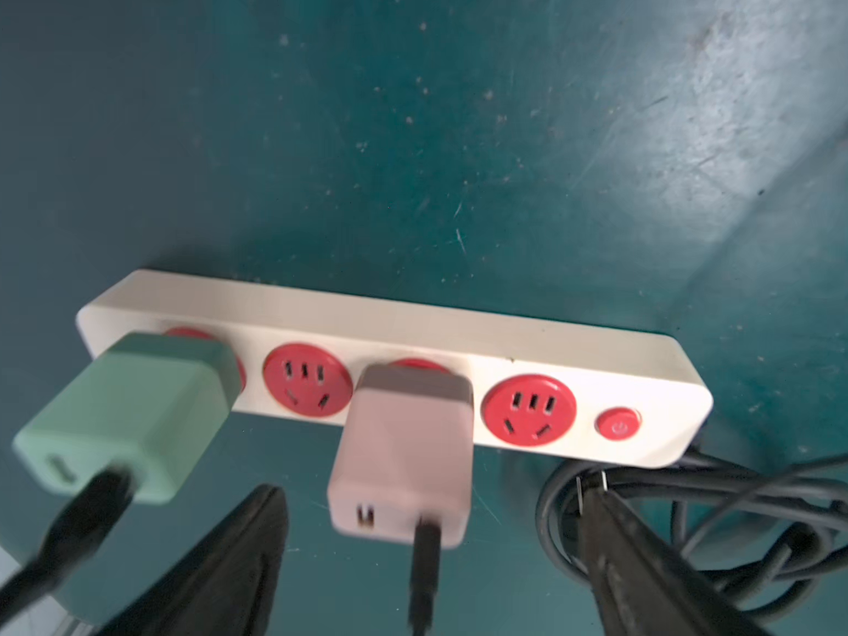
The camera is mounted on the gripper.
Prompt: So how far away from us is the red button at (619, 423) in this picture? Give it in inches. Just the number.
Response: 5.7

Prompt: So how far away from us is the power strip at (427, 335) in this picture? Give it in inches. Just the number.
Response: 5.6

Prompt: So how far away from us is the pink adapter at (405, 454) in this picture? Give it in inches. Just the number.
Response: 4.5

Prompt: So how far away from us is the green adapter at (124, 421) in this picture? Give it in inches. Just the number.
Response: 4.1

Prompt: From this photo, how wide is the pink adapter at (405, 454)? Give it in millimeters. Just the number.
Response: 42

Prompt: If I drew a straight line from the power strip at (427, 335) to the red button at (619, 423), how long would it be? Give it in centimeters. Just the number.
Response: 8.2

